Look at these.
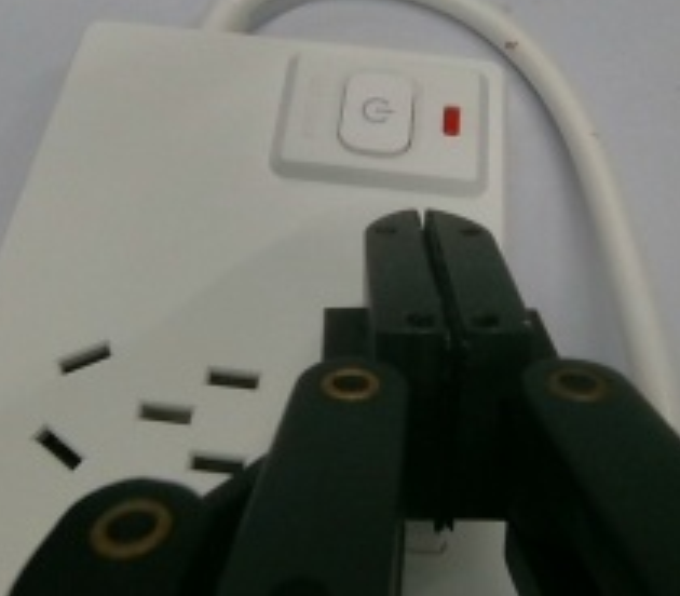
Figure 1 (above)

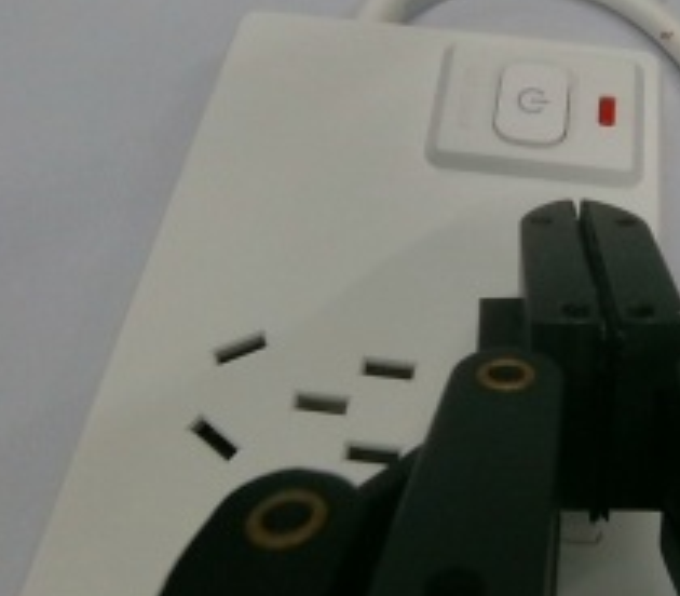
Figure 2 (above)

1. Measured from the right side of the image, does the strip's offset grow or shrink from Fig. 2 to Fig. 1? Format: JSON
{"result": "grow"}
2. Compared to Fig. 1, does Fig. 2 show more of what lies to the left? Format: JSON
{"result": "yes"}
